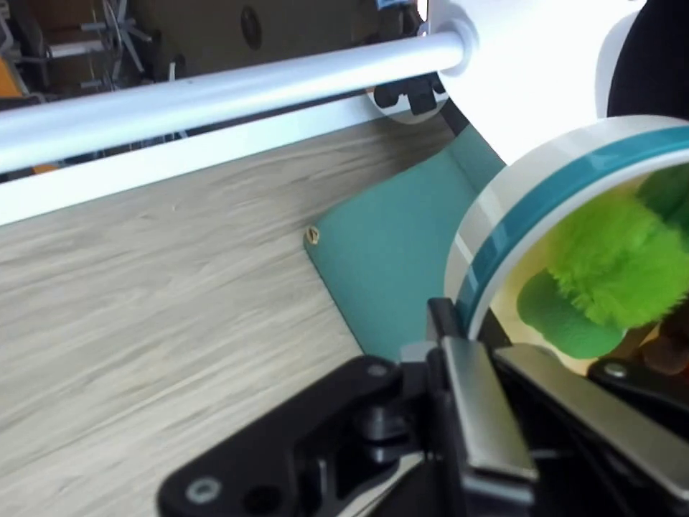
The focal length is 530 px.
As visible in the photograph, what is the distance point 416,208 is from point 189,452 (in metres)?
0.843

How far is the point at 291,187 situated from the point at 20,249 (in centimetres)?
73.5

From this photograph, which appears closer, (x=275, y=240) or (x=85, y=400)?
(x=85, y=400)

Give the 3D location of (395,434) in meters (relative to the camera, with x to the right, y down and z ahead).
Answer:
(0.011, 0.040, 0.118)

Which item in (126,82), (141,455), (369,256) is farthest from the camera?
(126,82)

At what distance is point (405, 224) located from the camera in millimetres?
1451

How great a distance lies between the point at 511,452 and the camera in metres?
0.080

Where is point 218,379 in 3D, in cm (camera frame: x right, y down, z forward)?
(-31.2, 30.1, 132.1)

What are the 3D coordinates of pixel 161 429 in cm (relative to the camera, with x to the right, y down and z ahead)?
(-41.9, 39.3, 122.2)

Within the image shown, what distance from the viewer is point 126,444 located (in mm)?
1183

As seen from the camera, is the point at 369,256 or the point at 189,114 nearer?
the point at 189,114

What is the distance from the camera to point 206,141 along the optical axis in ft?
5.198

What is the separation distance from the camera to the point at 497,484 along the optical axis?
72 mm

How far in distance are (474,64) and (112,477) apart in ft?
3.749

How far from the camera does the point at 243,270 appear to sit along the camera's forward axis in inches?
57.84

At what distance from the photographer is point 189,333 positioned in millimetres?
1339

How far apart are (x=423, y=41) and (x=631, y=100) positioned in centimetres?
14.4

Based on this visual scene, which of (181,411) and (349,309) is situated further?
(349,309)

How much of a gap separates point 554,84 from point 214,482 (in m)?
0.345

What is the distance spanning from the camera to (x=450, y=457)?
0.090m

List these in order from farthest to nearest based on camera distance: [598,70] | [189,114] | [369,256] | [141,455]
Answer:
[369,256], [141,455], [598,70], [189,114]

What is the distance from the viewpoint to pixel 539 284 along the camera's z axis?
0.593 feet

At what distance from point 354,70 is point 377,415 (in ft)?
0.892
